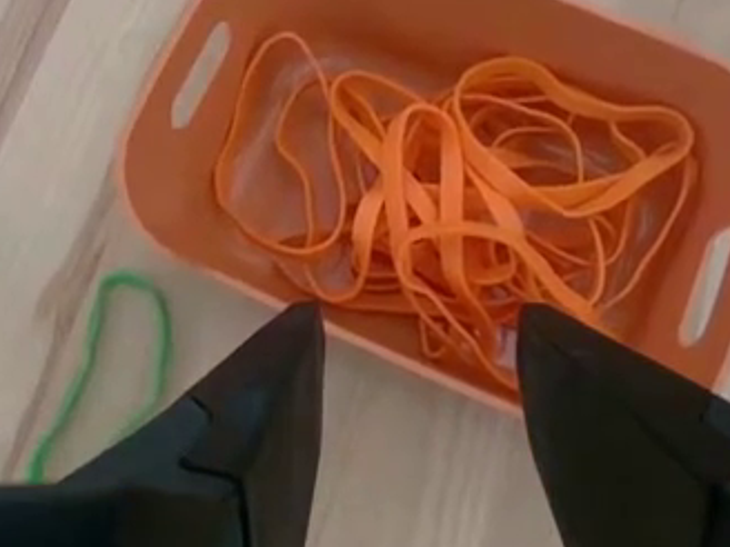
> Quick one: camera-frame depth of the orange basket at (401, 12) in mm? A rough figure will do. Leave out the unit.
213
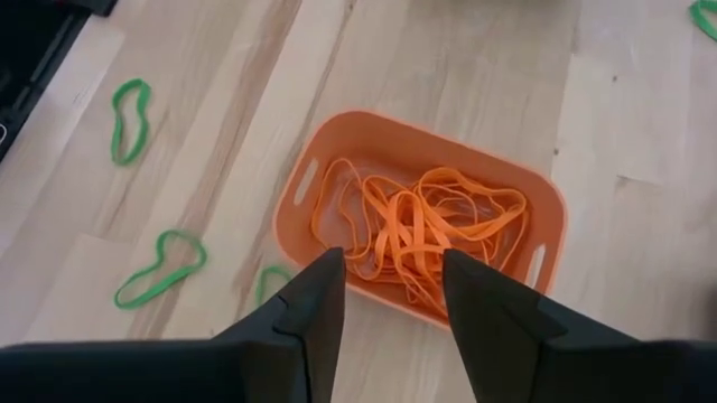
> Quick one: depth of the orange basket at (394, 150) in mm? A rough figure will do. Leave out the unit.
242
